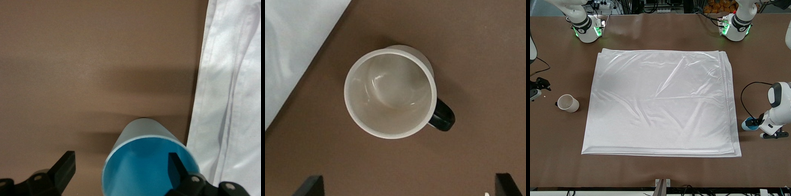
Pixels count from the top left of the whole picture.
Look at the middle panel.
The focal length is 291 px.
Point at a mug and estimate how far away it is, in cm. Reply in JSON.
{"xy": [391, 89], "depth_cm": 37.6}
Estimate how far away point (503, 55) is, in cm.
36.6
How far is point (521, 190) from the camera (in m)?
0.398
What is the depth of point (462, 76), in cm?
37.3
